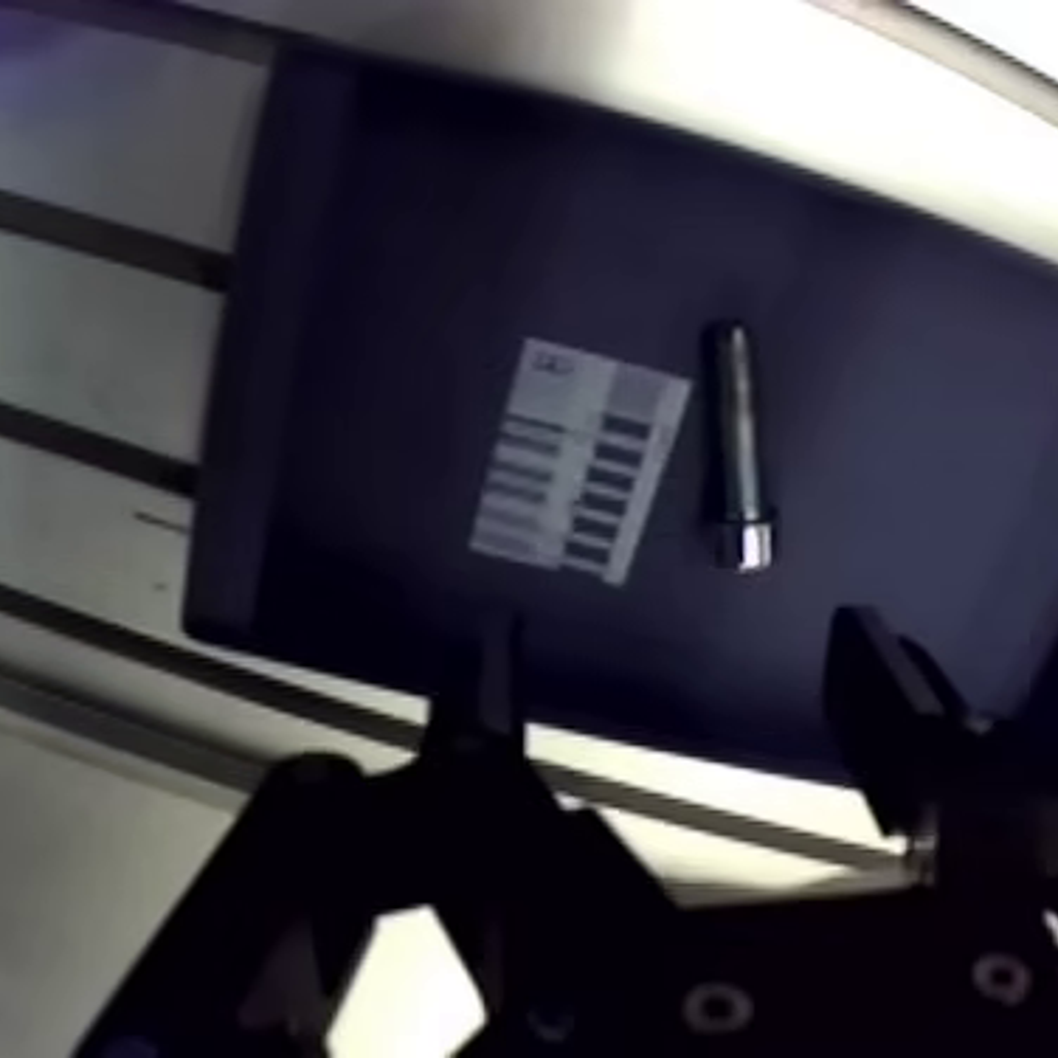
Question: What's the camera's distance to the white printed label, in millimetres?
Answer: 230

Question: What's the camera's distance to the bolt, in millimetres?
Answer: 217

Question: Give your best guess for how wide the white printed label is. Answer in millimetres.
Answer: 36

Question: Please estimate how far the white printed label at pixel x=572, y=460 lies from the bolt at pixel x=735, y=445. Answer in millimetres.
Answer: 35

